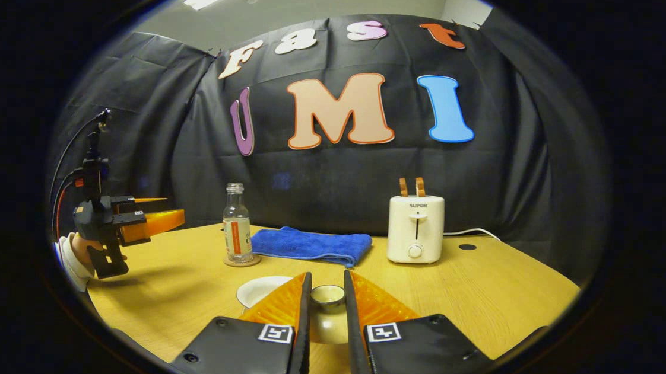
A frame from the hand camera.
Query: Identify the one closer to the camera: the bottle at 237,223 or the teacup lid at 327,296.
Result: The teacup lid.
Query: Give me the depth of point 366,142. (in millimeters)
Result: 656 mm.
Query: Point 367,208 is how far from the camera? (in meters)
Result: 0.673 m.
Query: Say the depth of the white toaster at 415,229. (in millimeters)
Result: 376 mm.
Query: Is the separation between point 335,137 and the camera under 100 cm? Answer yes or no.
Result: Yes.
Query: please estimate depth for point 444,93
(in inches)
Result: 21.3 in.
